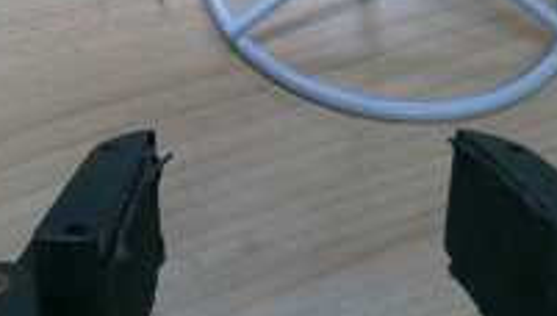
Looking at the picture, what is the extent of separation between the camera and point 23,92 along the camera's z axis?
0.182 metres

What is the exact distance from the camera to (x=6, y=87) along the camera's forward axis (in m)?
0.182

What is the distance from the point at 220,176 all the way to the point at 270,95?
3.3cm

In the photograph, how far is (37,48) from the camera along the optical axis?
7.56 inches

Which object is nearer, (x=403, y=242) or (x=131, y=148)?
(x=131, y=148)

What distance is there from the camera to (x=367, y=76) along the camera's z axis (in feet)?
0.643

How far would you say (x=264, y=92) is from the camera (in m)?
0.189

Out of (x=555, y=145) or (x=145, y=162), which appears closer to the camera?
(x=145, y=162)

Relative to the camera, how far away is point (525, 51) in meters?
0.207

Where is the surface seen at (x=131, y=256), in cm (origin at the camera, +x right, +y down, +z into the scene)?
(-2.0, 1.3, 8.1)

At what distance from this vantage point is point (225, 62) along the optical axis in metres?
0.195

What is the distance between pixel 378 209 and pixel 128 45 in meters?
0.097

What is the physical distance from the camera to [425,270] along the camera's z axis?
0.159 m

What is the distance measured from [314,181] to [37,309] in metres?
0.115

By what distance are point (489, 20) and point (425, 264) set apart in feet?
0.329

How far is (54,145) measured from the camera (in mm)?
172

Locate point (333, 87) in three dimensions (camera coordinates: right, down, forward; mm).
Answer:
(17, -22, 191)

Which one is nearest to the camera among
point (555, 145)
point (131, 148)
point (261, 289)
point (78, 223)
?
point (78, 223)

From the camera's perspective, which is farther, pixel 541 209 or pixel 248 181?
pixel 248 181

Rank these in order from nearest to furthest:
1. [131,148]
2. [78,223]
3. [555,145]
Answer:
[78,223]
[131,148]
[555,145]

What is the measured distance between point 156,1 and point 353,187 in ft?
0.320

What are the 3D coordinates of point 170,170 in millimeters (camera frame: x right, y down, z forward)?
(-31, 4, 170)
